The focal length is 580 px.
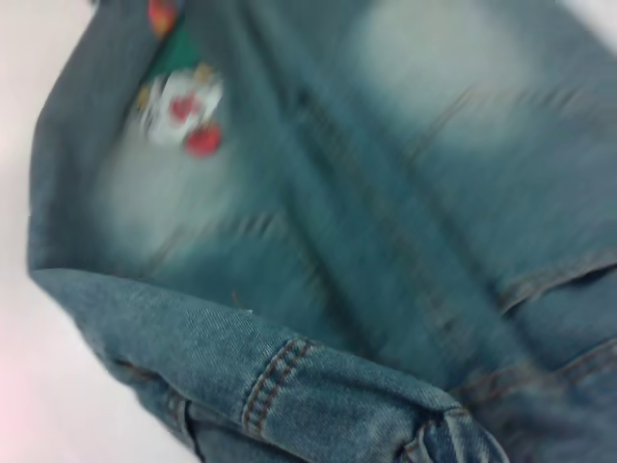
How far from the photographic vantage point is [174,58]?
44.7cm

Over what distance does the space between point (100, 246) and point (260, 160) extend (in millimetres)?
114

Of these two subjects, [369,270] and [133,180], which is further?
[133,180]

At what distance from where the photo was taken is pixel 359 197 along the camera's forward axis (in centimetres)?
34.8

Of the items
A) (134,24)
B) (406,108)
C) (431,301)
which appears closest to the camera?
(431,301)

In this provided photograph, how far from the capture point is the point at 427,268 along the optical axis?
31.2 cm

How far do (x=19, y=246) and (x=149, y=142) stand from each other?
0.349 ft

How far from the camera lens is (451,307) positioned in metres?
0.298

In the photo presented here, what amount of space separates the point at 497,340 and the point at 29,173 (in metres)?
0.320

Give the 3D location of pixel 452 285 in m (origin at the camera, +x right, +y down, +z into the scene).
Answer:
(0.071, 0.028, 0.304)

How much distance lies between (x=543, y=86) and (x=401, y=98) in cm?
8.5

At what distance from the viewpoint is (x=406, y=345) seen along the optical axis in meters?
0.296

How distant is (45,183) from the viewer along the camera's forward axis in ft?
1.271

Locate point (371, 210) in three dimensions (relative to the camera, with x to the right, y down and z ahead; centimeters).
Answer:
(3.3, -1.3, 34.1)

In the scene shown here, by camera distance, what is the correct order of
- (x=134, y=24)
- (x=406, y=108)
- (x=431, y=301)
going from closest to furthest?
(x=431, y=301), (x=406, y=108), (x=134, y=24)

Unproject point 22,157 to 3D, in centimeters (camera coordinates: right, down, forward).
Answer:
(-20.4, -5.2, 41.2)

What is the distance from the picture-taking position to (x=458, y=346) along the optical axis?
289 millimetres

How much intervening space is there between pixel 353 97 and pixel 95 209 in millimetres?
184

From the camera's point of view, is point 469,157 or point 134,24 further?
point 134,24

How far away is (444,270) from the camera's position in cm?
31.0

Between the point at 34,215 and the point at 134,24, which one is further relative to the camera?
the point at 134,24

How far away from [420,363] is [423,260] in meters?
0.056

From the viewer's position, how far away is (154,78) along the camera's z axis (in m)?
0.438
